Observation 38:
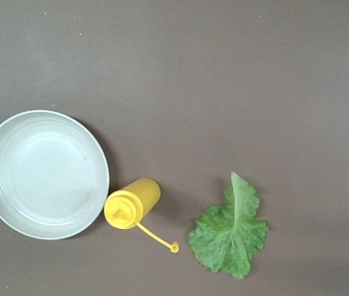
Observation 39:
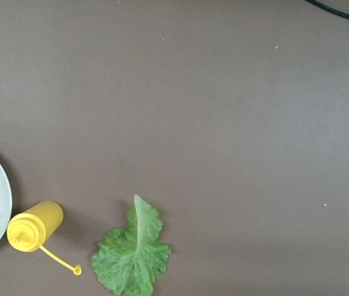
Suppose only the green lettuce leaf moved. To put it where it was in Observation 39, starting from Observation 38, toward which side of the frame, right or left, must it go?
left

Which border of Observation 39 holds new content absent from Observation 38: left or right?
right

